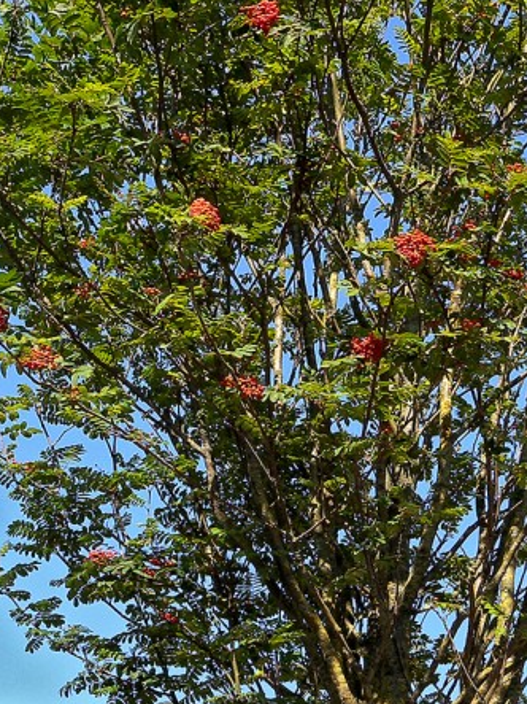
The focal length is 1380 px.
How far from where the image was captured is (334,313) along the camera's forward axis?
25.3ft

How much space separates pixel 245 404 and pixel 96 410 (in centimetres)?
77

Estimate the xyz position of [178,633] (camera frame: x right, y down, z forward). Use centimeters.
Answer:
(-48, 162, 822)

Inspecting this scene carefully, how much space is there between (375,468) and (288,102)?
206 cm

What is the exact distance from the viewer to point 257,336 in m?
7.45

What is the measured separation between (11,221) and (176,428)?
163 centimetres

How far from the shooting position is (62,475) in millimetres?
7916

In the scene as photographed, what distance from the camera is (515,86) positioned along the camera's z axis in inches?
300

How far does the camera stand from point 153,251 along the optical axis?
23.4 ft

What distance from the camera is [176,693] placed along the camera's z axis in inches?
339

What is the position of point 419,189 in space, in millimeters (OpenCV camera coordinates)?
(833, -864, 7307)

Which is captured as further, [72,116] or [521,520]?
[521,520]

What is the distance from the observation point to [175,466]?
24.9ft

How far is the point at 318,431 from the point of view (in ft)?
23.1

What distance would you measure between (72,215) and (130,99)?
733mm

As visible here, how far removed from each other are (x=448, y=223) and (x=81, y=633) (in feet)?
10.6

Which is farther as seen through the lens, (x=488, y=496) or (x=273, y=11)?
(x=488, y=496)

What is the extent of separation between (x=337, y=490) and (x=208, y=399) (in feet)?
2.86

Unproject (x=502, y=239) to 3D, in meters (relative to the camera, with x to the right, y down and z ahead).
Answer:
(1.32, -0.62, 7.56)

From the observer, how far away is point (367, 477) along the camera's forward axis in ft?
25.8
